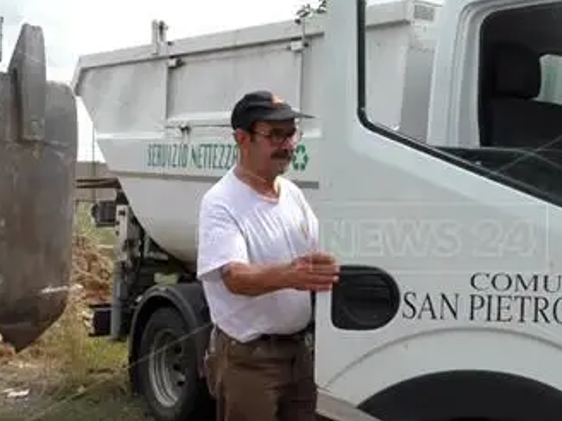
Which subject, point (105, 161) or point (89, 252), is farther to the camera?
point (89, 252)

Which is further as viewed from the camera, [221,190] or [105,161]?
[105,161]

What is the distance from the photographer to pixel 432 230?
3065mm

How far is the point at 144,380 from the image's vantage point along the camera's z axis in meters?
6.10

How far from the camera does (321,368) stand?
330 cm

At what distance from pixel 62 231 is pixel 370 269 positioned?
124 centimetres

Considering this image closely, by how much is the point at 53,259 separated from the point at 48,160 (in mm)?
219

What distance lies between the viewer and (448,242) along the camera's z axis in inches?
120

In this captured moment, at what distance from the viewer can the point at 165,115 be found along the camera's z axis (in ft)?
19.3

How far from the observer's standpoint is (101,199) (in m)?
6.92

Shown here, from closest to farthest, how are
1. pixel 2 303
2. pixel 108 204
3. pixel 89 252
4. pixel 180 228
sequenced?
pixel 2 303, pixel 180 228, pixel 108 204, pixel 89 252

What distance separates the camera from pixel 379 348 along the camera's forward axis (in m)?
3.19

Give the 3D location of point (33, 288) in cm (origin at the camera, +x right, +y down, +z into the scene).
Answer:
(-53, 17, 219)

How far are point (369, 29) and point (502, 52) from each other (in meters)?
0.52

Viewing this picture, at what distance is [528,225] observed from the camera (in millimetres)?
2928

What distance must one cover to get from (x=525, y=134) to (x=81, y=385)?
14.5 ft

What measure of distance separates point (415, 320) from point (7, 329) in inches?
53.8

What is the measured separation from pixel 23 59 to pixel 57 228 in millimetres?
366

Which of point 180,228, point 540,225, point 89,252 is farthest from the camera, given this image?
point 89,252

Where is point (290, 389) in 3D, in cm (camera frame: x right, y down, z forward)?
(3, 59, 329)

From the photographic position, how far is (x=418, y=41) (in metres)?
3.93

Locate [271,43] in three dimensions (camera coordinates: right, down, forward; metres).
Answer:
(-0.05, -0.85, 5.14)

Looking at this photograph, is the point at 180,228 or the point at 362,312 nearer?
the point at 362,312
